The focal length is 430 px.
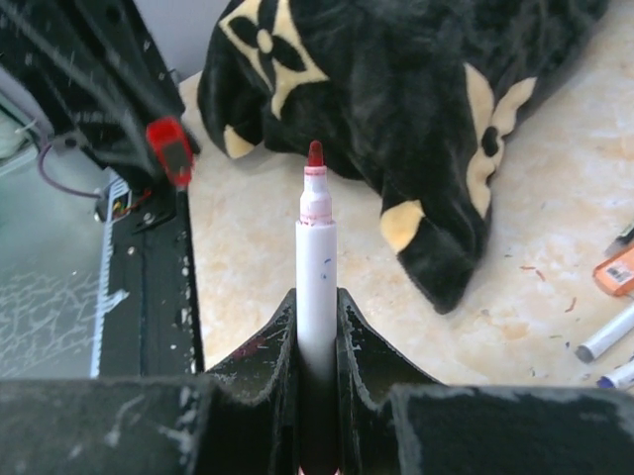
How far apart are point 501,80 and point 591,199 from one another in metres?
0.13

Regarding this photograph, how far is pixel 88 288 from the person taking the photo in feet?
1.83

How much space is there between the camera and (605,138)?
0.40 meters

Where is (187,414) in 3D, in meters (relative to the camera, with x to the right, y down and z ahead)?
(-0.010, 0.014, 0.033)

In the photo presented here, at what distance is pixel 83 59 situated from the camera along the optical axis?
0.668 feet

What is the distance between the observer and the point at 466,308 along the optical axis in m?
0.36

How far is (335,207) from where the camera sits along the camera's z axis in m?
0.48

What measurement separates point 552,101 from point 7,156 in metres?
1.00

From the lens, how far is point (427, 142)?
331 millimetres

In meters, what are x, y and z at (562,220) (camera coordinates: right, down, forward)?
(0.218, -0.015, 0.370)

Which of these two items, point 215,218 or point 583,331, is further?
point 215,218

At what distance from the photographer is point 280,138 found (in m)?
0.49

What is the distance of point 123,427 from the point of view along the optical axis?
33 millimetres

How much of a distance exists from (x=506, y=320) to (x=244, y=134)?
14.74 inches

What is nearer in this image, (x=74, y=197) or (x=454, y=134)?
(x=454, y=134)

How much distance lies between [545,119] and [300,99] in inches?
10.09

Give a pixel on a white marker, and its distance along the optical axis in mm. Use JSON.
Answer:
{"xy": [316, 237], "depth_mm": 94}

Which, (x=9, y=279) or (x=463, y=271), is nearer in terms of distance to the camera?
(x=463, y=271)
